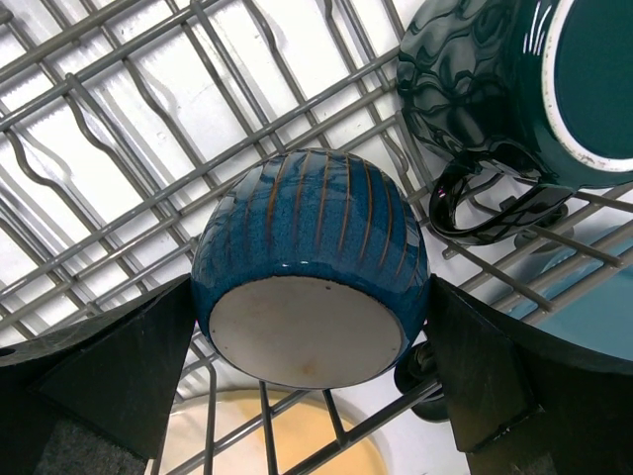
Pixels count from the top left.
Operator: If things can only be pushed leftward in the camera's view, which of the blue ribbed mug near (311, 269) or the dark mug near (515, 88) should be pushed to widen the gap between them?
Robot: The blue ribbed mug.
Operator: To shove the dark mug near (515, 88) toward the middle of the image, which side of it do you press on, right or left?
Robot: Right.
